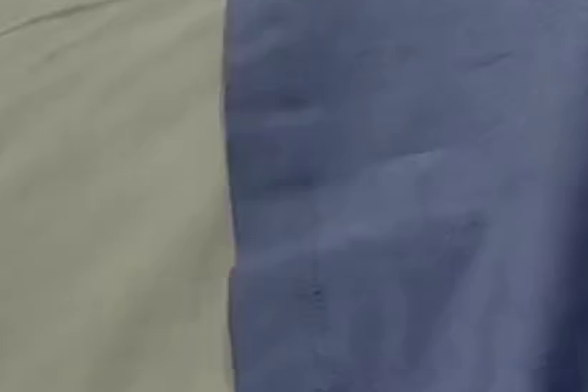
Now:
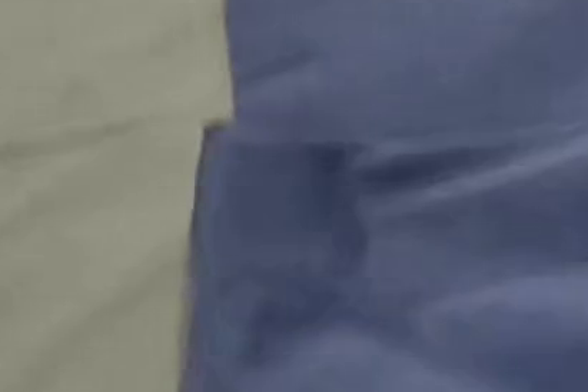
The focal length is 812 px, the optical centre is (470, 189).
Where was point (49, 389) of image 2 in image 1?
[116, 88]
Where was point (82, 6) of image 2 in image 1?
out of view
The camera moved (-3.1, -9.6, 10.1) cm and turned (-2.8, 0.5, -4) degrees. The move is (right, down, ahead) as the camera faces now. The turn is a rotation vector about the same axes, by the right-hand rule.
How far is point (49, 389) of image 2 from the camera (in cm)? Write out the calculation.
Match in image 1: (116, 88)
Lens distortion: too large to triangulate
Depth by eye ≈ 14.9 cm
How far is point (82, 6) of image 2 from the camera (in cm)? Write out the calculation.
Match in image 1: out of view, so can't triangulate
Depth by eye ≈ 26.5 cm
